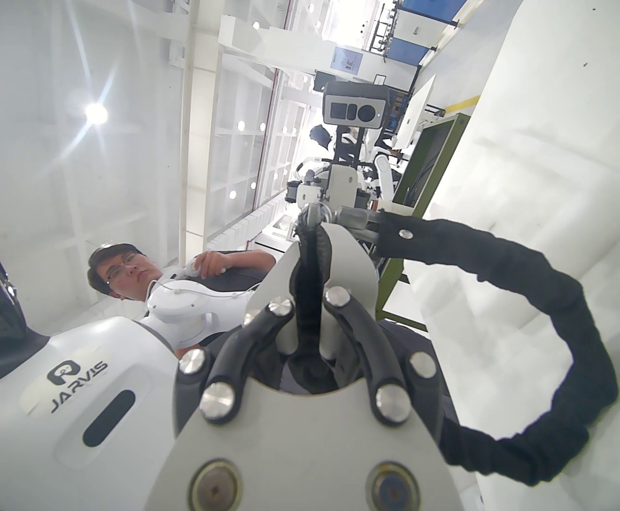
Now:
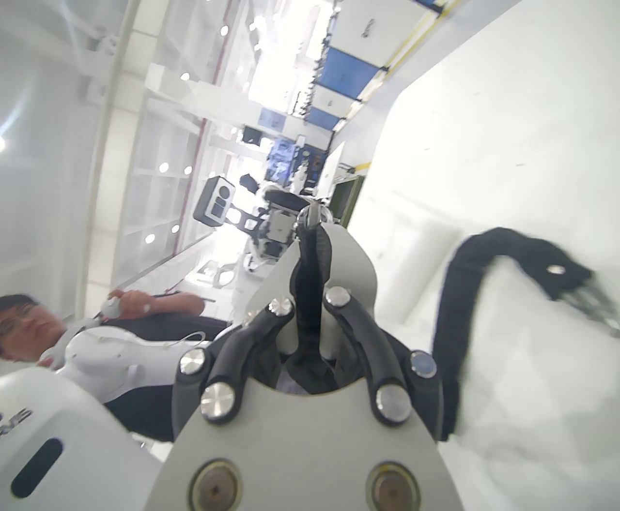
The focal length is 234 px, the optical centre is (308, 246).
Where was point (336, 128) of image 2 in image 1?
[423, 62]
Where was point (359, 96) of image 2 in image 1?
[454, 17]
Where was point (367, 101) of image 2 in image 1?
[465, 24]
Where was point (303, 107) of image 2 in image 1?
[382, 41]
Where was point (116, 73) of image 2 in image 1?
[192, 32]
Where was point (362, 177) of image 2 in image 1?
[465, 116]
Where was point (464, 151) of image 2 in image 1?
out of view
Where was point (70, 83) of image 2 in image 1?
[153, 49]
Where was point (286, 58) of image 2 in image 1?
out of view
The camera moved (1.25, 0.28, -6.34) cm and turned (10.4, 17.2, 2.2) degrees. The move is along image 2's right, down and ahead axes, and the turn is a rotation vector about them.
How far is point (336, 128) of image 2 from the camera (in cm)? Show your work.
Match in image 1: (423, 62)
Lens distortion: too large to triangulate
Estimated depth ≈ 571.2 cm
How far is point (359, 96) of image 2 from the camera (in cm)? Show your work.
Match in image 1: (454, 17)
Lens distortion: too large to triangulate
Estimated depth ≈ 446.0 cm
